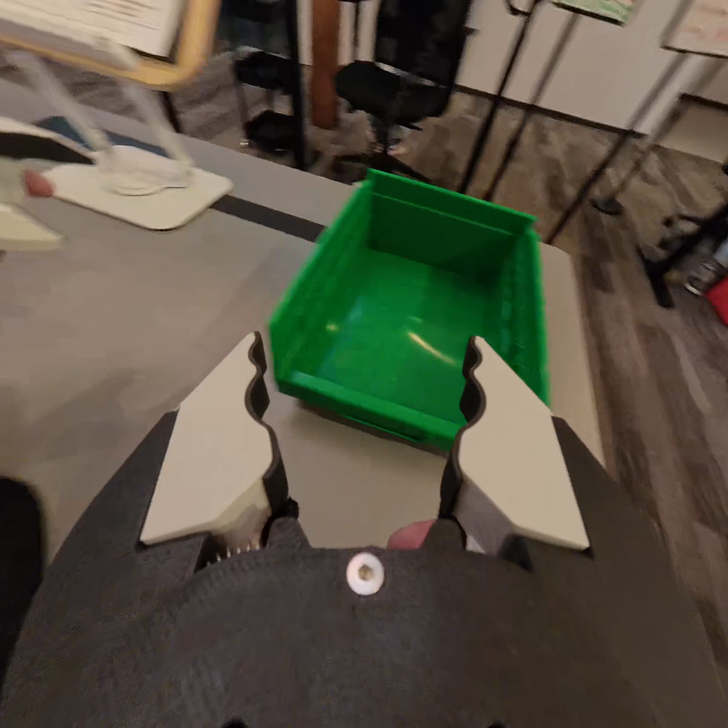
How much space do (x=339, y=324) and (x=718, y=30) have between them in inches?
57.44

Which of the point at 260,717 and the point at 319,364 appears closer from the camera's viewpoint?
the point at 260,717

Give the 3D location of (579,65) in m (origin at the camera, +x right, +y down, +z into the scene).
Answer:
(2.156, -2.982, 3.054)

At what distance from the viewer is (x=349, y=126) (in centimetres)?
251.0

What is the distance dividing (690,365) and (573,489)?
6.843 ft

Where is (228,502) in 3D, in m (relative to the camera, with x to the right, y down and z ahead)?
(-0.028, 0.029, 0.064)

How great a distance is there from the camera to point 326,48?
6.713ft

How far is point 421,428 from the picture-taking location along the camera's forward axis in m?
0.249

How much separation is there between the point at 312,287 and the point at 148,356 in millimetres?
184

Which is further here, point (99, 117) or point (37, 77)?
point (99, 117)

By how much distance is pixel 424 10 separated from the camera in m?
1.454

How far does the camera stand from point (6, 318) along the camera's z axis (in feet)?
1.026

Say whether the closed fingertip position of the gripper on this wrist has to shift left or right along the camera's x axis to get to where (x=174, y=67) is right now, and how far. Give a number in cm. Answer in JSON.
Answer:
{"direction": "left", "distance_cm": 18.9}

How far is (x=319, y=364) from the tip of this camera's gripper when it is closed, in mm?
185

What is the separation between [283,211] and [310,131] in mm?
2442

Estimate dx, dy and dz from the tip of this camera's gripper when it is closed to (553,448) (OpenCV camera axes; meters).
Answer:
(0.048, 0.036, -0.075)

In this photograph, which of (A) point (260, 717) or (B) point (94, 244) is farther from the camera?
(B) point (94, 244)

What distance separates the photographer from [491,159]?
101.25 inches

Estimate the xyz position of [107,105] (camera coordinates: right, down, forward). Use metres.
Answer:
(-1.793, -1.807, 2.132)

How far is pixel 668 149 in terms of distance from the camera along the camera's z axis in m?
3.363

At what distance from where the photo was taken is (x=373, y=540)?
0.806 feet

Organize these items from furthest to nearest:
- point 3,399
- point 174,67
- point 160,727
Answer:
point 174,67, point 3,399, point 160,727

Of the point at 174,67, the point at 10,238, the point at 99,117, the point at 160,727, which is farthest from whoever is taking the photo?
the point at 99,117

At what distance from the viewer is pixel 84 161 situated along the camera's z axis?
0.706 feet

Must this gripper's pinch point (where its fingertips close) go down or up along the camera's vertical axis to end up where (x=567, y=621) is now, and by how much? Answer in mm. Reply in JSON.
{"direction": "down", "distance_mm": 52}

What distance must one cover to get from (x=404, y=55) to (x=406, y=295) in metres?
1.952

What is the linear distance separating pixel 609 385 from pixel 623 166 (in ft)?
9.357
